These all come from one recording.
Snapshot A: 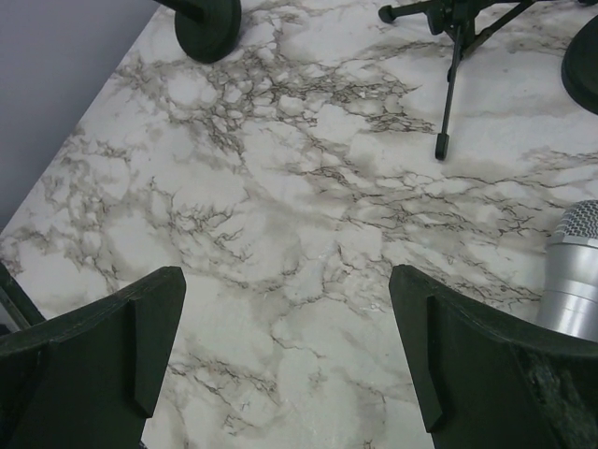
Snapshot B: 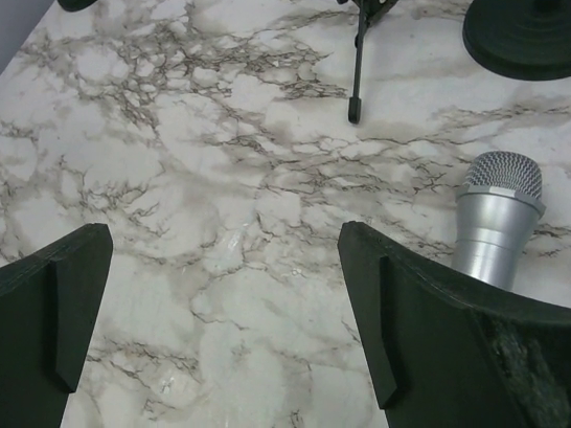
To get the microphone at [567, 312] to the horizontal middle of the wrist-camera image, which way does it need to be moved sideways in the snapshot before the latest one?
left

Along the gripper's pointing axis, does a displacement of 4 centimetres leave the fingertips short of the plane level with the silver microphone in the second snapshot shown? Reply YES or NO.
YES

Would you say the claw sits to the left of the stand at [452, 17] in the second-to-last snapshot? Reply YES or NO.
YES

